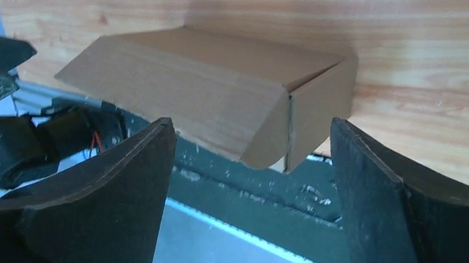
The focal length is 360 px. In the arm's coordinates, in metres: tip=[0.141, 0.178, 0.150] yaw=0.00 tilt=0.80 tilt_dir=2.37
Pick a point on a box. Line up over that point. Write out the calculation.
Box: pixel (252, 94)
Spot straight below the gripper: (364, 50)
Offset right in the picture ≈ -0.025 m
Offset up in the picture ≈ -0.006 m
Picture right, in the arm's axes = (cos(yaw), sin(yaw)) = (cos(0.00), sin(0.00)) = (1.000, 0.000)
Picture up, in the arm's axes = (-sin(yaw), cos(yaw)) = (0.000, 1.000)
Move = offset right × picture right + offset up × picture up = -0.025 × (1.000, 0.000) + (-0.006) × (0.000, 1.000) = (-0.025, -0.006) m
New position = tip + move = (0.141, 0.178) + (-0.025, -0.006) = (0.116, 0.172) m
Distance to move = √((-0.025)² + (-0.006)²) = 0.026 m
Lined up already (within 0.02 m)? 0.026 ≥ 0.02, so no
